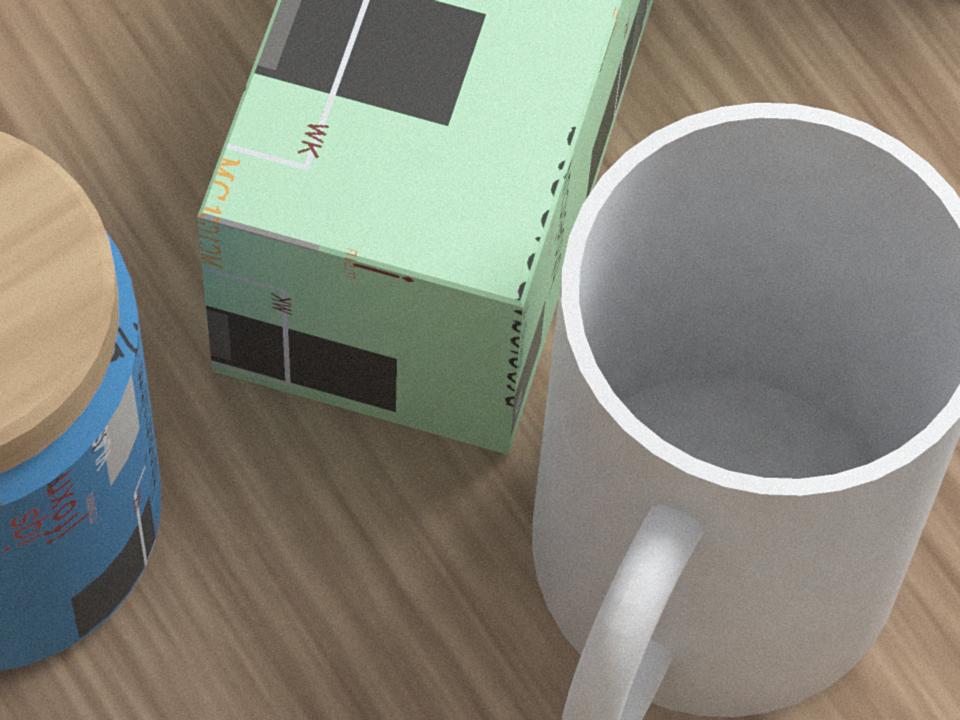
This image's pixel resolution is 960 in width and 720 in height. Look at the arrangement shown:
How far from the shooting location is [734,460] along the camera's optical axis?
703 millimetres

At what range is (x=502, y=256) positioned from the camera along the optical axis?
25.42 inches

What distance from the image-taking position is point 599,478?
611 millimetres

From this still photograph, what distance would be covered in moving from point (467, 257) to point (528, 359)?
0.048 metres

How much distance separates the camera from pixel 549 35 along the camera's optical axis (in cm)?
66.6

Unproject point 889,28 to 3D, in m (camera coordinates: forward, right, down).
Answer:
(0.752, 0.089, -0.072)

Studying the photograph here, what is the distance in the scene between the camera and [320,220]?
2.125 ft

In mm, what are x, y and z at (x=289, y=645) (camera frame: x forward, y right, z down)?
(687, -38, 57)

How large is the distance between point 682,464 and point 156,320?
0.171 meters

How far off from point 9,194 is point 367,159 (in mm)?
77

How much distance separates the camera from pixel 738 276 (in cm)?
66.8

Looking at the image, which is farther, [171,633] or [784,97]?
[784,97]

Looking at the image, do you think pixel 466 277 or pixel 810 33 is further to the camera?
pixel 810 33

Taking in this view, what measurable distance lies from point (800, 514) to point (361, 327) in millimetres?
118

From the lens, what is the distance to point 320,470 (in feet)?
2.308

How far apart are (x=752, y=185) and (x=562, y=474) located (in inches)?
2.51

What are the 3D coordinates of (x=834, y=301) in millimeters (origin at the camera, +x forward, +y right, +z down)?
(666, 69, -11)

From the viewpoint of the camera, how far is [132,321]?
0.621 meters

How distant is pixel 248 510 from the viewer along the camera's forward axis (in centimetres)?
69.9

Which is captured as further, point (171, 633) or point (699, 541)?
point (171, 633)

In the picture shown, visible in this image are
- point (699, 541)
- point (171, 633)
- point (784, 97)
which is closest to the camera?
point (699, 541)

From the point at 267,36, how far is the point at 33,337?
96 mm

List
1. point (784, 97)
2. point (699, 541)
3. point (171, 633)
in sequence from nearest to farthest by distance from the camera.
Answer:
point (699, 541) < point (171, 633) < point (784, 97)
